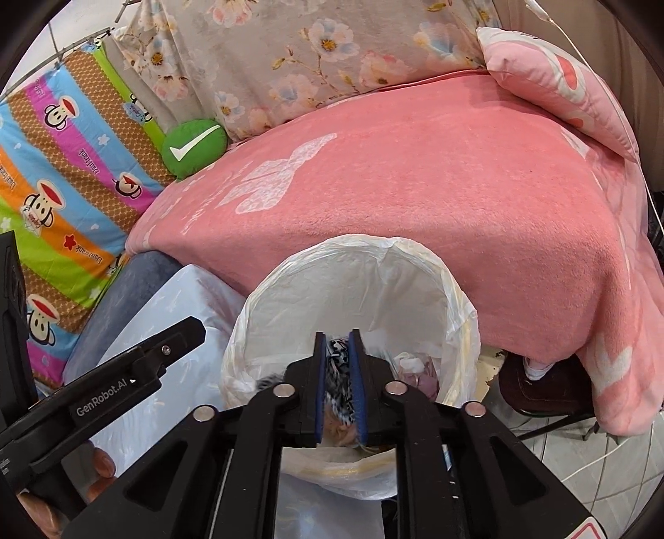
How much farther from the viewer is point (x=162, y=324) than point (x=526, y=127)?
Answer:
Approx. 5.0 in
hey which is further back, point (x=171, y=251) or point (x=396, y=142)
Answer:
Point (x=171, y=251)
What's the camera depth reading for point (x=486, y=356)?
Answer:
Approx. 14.5 in
